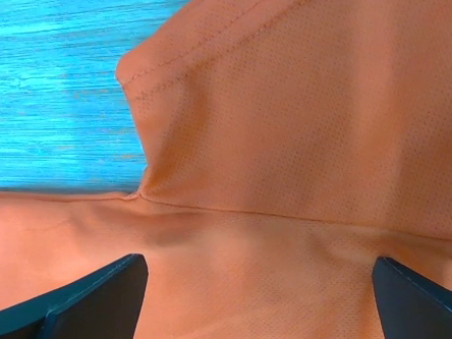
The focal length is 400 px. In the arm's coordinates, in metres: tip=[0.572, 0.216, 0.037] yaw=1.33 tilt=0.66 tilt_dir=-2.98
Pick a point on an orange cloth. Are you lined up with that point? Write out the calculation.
Orange cloth: pixel (334, 119)
Going straight down, the gripper lands at: (267, 251)
Error right in the image ≈ 0.024 m
Error up in the image ≈ 0.052 m
Image right, in the arm's axes = (cos(yaw), sin(yaw)) = (cos(1.33), sin(1.33)) = (0.238, 0.971)
Image up, in the arm's axes = (-sin(yaw), cos(yaw)) = (-0.971, 0.238)
Move = error right × image right + error up × image up = 0.024 × (0.238, 0.971) + 0.052 × (-0.971, 0.238) = (-0.045, 0.036) m
Target = tip + move = (0.572, 0.216) + (-0.045, 0.036) = (0.527, 0.252) m
Length of the move = √((-0.045)² + 0.036²) = 0.058 m
Lined up (within 0.02 m)? 0.058 ≥ 0.02, so no
